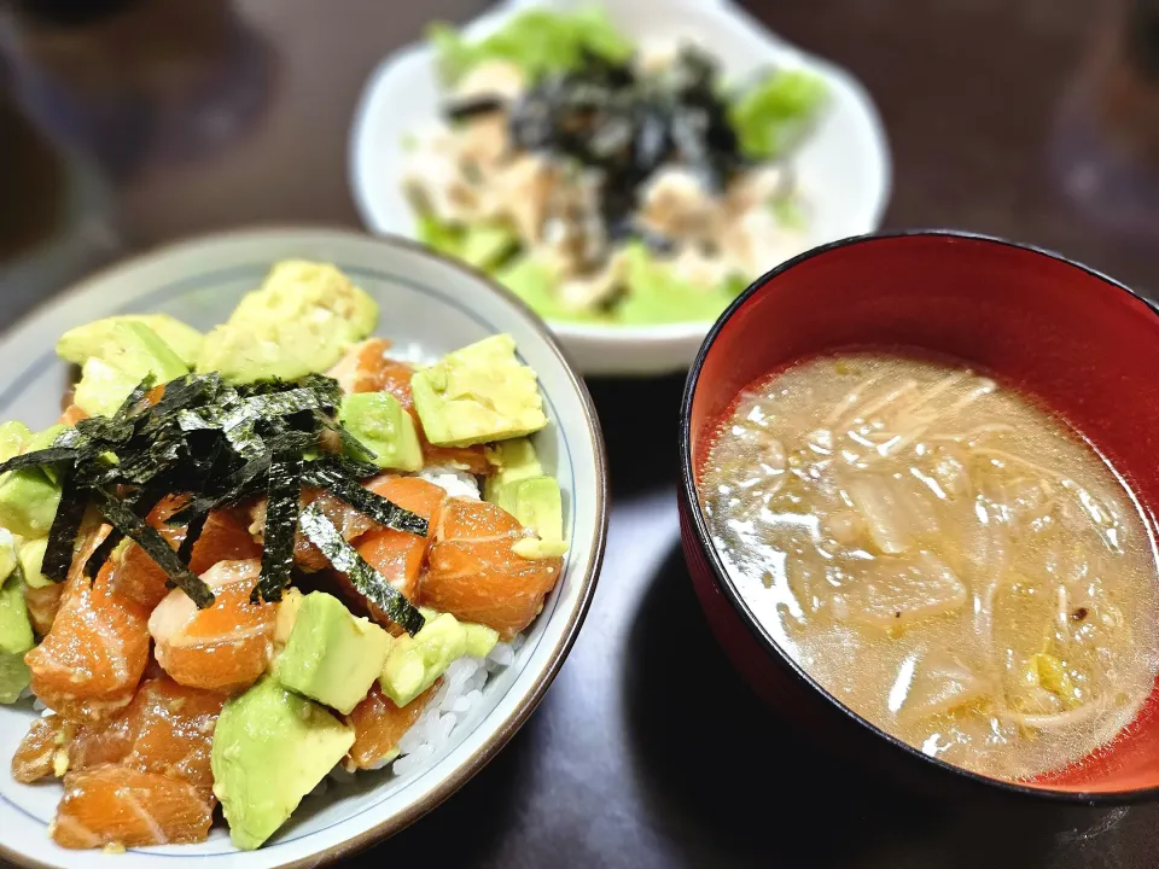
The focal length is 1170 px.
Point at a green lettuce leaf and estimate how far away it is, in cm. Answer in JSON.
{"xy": [531, 42], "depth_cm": 40.4}
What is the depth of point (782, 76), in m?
0.385
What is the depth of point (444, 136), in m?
0.377
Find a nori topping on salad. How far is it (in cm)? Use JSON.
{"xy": [633, 126], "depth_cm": 38.4}
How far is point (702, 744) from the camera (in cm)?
24.0
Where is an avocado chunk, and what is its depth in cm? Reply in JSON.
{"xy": [291, 326], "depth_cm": 23.9}
